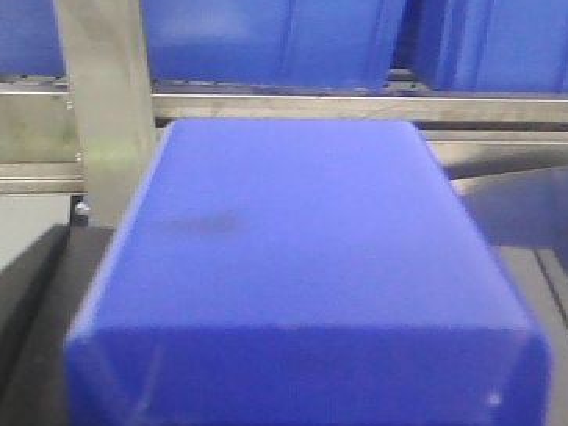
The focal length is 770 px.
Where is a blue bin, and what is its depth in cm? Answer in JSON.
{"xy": [302, 335], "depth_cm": 6.8}
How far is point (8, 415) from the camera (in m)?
0.078
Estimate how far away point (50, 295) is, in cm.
9.8
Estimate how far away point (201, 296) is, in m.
0.073
